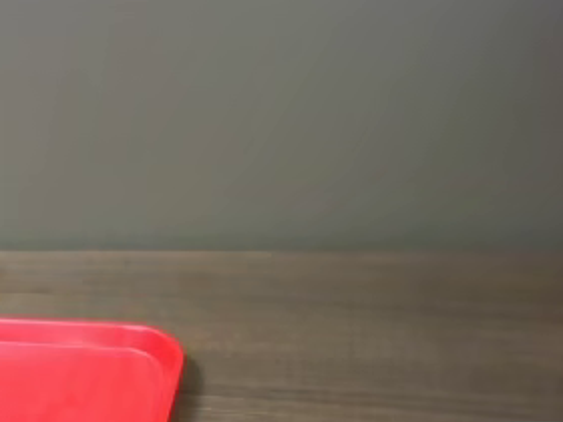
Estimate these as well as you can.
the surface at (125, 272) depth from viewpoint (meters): 0.58
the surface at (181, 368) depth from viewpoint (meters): 0.42
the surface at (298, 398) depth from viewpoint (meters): 0.42
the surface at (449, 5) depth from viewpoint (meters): 0.57
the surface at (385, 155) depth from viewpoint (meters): 0.61
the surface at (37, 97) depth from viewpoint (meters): 0.58
